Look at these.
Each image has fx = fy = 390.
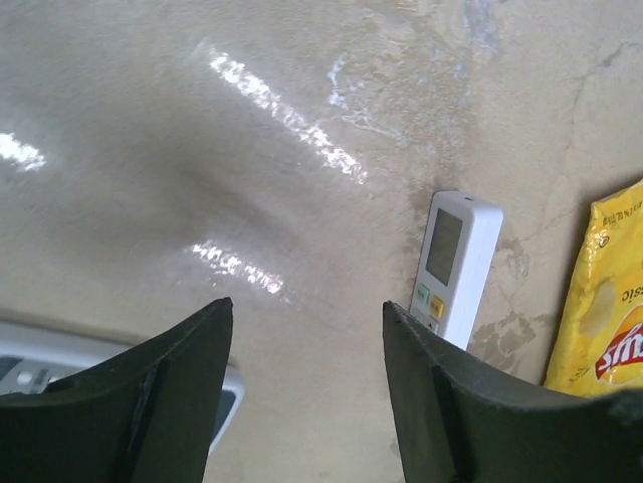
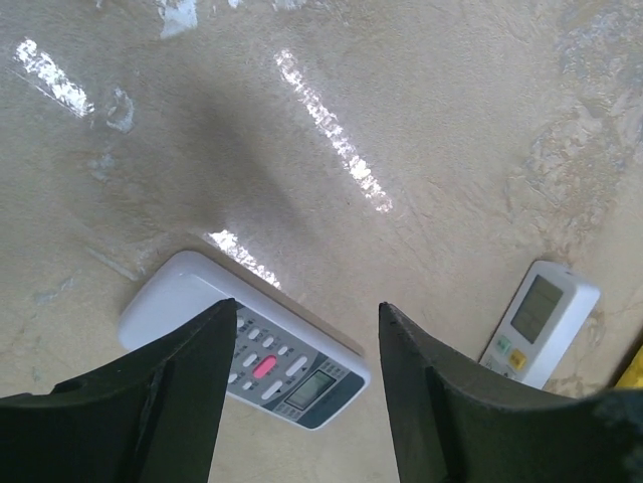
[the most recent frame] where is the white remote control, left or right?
Right
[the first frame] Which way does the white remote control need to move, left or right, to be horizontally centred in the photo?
Left
